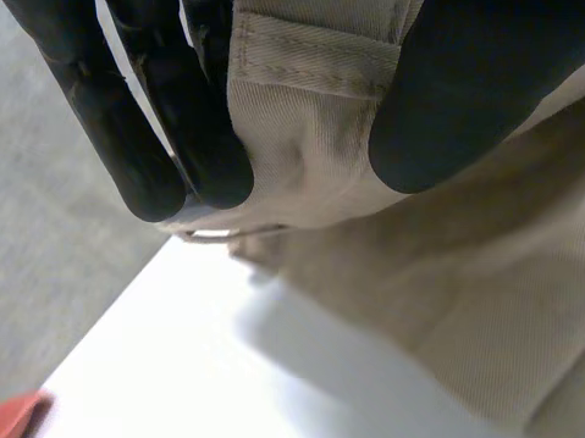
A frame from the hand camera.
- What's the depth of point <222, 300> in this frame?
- around 35.7 centimeters
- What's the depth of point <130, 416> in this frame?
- around 32.4 centimeters
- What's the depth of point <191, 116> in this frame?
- around 12.7 centimeters
